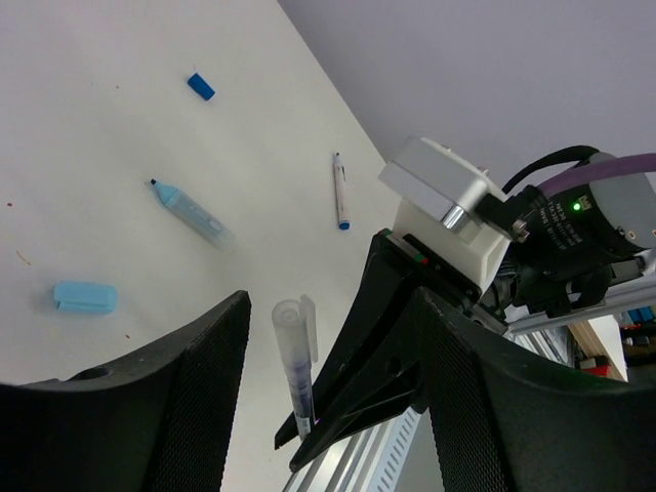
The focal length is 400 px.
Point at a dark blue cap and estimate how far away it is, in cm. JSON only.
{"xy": [201, 86], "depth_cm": 48.8}
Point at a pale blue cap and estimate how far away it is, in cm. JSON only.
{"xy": [85, 297], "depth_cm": 31.0}
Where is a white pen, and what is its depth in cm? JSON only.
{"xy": [339, 191], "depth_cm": 61.5}
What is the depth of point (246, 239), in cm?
46.4
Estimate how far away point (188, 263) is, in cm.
40.0
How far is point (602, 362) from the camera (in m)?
1.054
